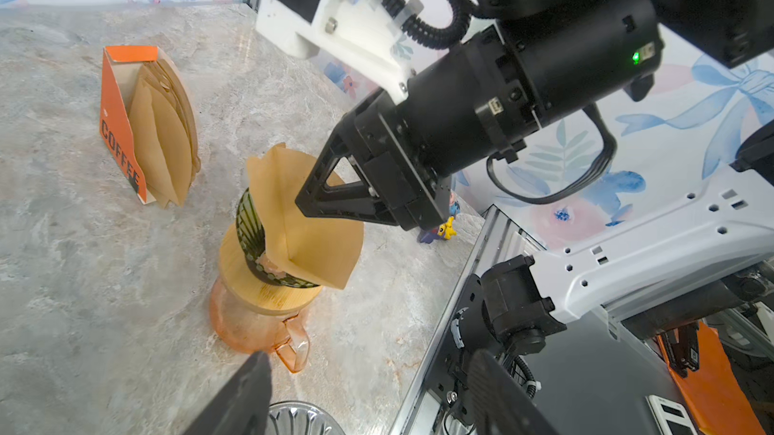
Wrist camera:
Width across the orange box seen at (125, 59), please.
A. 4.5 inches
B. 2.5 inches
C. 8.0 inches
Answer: A
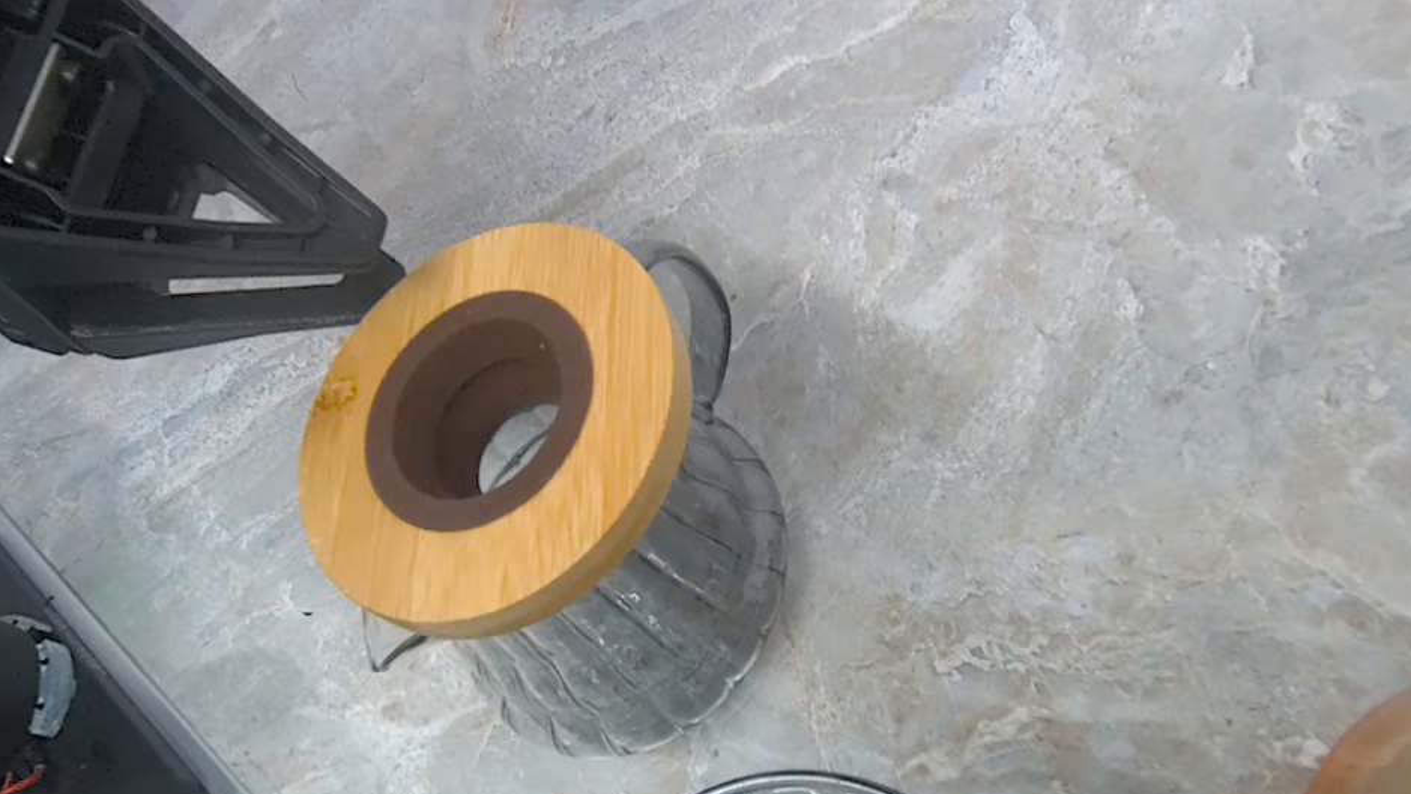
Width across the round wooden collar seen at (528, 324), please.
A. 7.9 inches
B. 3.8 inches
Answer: B
